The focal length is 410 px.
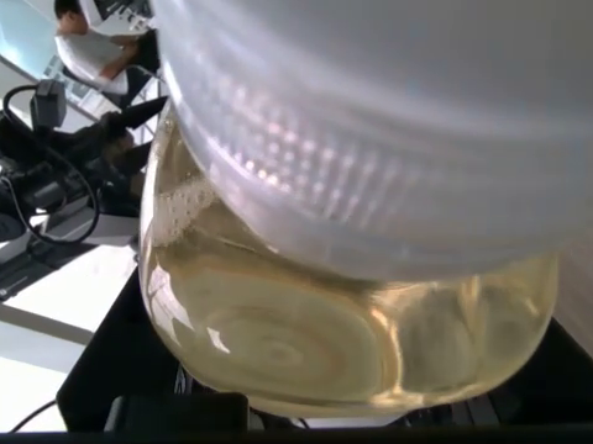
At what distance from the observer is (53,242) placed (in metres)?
0.48

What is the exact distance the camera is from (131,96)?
2887 mm

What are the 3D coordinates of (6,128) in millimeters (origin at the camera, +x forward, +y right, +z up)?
(427, -323, 104)

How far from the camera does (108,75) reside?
8.994 feet

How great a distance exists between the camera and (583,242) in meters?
0.37

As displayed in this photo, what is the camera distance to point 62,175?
1.514 ft

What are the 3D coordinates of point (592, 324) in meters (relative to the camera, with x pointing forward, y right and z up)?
(0.341, 0.237, -0.083)

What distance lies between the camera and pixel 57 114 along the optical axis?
0.44 meters

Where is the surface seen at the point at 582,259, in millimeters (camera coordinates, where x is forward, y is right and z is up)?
(368, 248, -33)

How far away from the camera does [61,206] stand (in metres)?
0.48

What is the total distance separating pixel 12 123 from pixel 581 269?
1.906ft

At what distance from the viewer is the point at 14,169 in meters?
0.45

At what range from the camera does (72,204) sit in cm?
47.8
